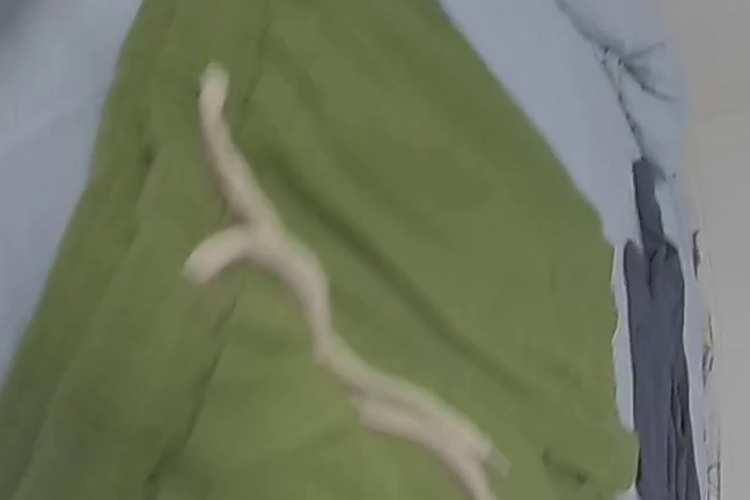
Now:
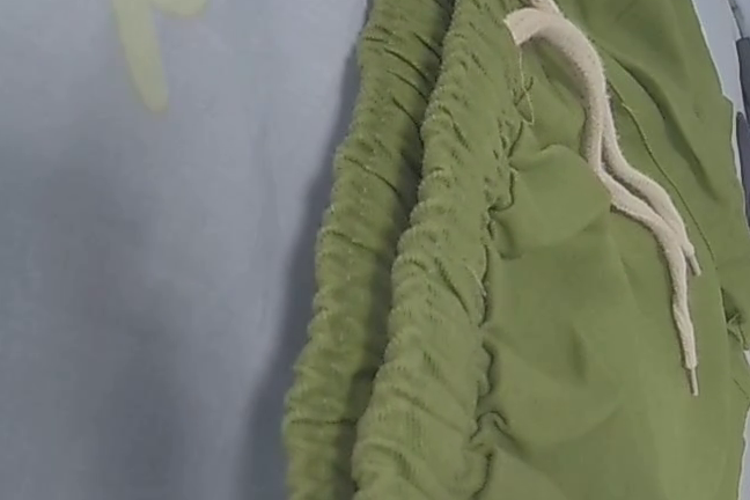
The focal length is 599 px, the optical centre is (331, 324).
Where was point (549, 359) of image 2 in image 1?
out of view
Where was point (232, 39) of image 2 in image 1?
out of view
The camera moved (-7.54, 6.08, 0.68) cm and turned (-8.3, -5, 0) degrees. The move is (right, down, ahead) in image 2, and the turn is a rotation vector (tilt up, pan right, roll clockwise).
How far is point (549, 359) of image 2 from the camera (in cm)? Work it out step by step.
Same point in image 1: out of view, so can't triangulate
Estimated depth ~ 13.0 cm
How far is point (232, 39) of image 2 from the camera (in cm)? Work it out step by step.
Same point in image 1: out of view, so can't triangulate
Estimated depth ~ 11.0 cm
